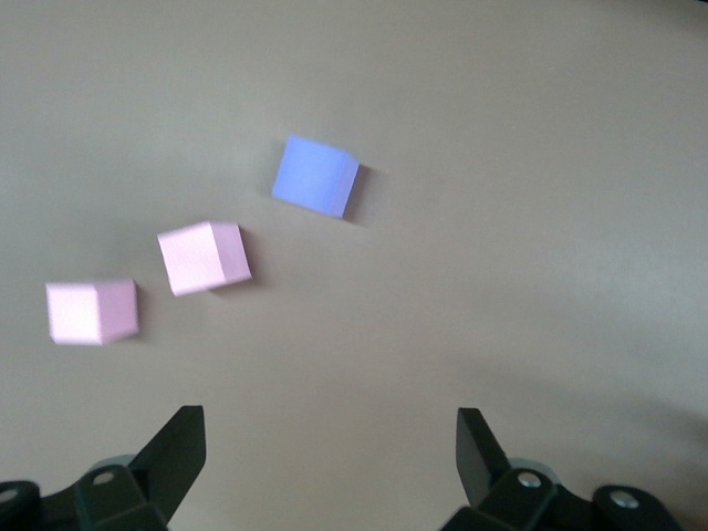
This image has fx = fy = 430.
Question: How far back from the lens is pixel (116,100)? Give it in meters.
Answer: ~0.497 m

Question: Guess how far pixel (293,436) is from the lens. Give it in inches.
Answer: ~19.3 in

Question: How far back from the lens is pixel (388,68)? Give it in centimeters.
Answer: ~44.0 cm

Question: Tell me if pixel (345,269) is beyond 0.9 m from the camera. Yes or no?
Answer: no

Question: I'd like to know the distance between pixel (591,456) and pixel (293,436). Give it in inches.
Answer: ~12.5 in

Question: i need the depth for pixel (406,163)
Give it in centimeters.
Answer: ~44.4 cm

